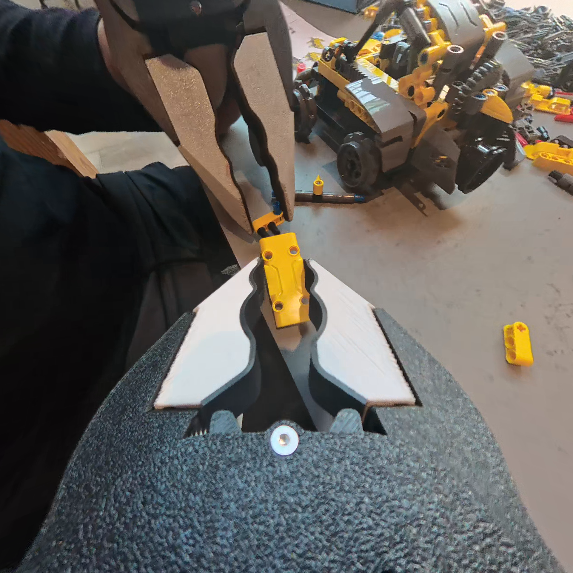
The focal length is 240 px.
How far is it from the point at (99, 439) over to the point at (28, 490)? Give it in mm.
296 millimetres

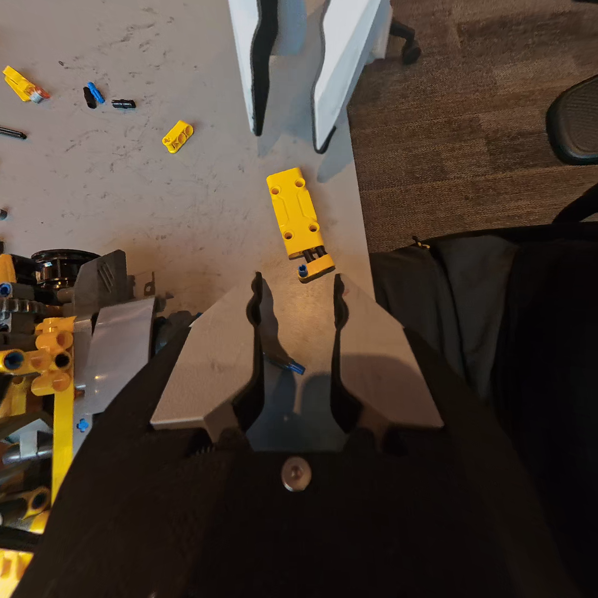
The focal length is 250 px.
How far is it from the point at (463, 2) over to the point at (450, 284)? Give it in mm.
1488 millimetres

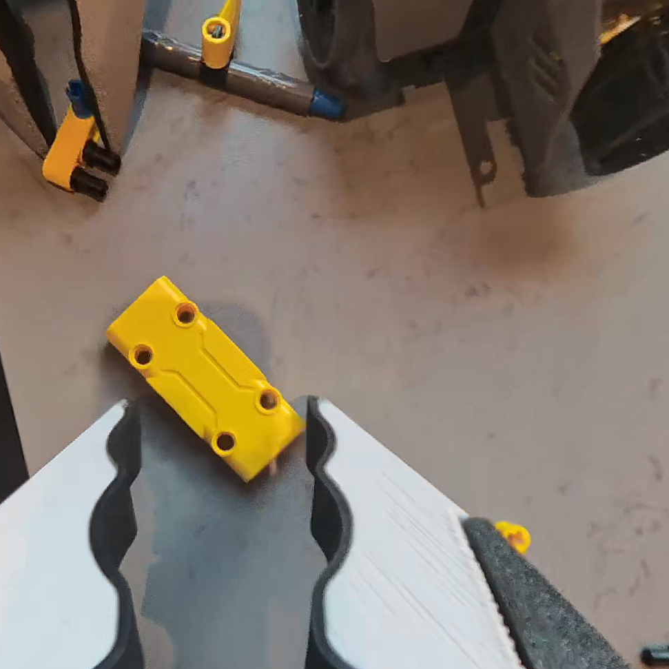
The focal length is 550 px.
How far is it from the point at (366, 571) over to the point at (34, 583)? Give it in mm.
50 millimetres

